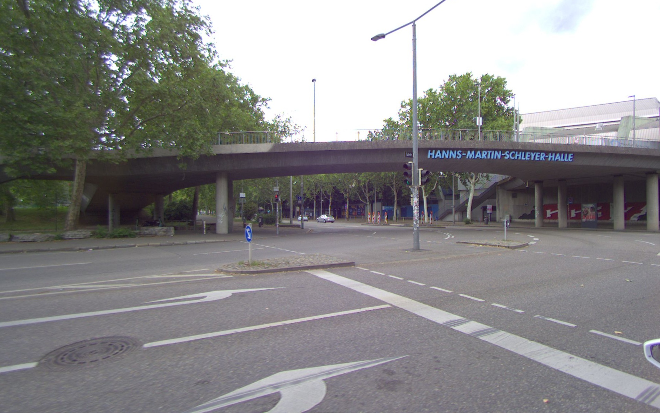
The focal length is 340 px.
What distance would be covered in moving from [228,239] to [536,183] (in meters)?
36.9

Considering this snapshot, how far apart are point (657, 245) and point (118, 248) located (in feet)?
74.1

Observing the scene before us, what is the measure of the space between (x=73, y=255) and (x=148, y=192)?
26184 millimetres

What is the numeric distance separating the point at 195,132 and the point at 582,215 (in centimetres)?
3889

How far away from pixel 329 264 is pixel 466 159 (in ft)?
71.5

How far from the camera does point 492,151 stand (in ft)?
84.6

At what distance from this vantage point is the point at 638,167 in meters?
30.9

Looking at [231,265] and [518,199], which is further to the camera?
[518,199]

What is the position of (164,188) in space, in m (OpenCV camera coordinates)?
(-16.12, -1.89, 32.43)

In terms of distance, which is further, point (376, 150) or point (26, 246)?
point (376, 150)

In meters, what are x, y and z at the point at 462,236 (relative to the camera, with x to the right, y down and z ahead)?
(7.23, 1.45, 18.83)

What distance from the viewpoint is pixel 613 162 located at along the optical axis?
1140 inches

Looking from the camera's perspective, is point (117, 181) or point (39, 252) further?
point (117, 181)

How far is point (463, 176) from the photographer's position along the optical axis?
52.4 m

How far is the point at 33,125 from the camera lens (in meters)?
13.3

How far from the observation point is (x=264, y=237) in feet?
62.5

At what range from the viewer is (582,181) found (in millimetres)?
43594

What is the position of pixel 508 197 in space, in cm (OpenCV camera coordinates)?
(2693, -172, 5173)

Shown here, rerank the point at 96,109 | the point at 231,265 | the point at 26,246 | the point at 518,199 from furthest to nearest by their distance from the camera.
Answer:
1. the point at 518,199
2. the point at 96,109
3. the point at 26,246
4. the point at 231,265

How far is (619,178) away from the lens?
3343 centimetres

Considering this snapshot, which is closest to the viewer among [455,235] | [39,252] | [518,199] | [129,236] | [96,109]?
[39,252]

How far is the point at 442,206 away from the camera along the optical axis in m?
69.3

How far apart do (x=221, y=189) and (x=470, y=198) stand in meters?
47.0
